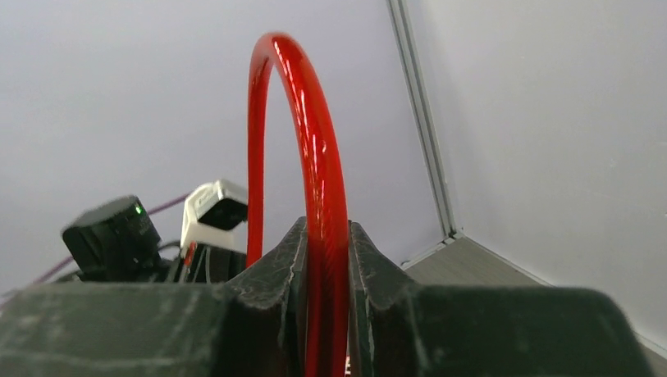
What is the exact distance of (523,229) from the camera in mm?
720

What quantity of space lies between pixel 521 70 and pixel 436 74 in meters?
0.219

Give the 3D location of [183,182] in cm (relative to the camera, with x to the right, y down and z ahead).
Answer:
(-30.2, -1.2, 71.4)

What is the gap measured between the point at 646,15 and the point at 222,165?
687mm

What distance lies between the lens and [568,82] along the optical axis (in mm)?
499

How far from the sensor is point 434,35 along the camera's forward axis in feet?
2.333

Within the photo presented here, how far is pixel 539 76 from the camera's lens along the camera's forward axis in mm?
538

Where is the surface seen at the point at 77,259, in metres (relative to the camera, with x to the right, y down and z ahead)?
(-0.241, 0.067, 0.333)

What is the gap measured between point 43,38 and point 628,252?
38.71 inches

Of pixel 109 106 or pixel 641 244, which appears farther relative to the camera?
pixel 109 106

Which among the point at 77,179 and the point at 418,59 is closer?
the point at 77,179

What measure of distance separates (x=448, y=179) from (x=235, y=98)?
546 millimetres

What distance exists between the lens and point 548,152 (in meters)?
0.584

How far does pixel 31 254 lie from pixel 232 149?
0.414 m

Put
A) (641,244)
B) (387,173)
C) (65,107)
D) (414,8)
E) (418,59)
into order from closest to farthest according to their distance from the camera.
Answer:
(641,244)
(65,107)
(414,8)
(418,59)
(387,173)

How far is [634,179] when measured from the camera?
0.475 meters

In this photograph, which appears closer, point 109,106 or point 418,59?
point 109,106

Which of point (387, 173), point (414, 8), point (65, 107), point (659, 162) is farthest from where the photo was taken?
point (387, 173)

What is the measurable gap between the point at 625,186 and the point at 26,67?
939mm

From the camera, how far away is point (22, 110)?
59.2cm

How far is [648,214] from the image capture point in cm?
47.9

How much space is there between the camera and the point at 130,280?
34.8 centimetres

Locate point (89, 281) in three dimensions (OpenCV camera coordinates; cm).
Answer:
(-23.2, 8.8, 33.6)
